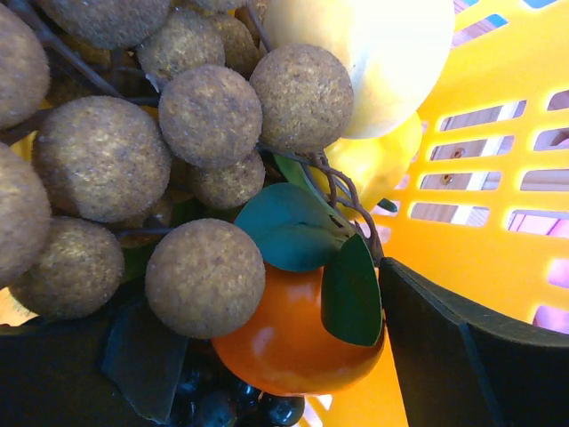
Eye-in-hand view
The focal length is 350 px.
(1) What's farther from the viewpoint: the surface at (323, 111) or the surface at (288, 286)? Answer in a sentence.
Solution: The surface at (288, 286) is further away.
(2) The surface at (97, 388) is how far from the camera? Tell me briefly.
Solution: Close to 7.0 centimeters.
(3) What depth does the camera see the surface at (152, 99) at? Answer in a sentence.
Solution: It's roughly 8.3 centimeters from the lens.
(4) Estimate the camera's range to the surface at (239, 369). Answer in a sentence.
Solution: It's 10.2 centimeters away.
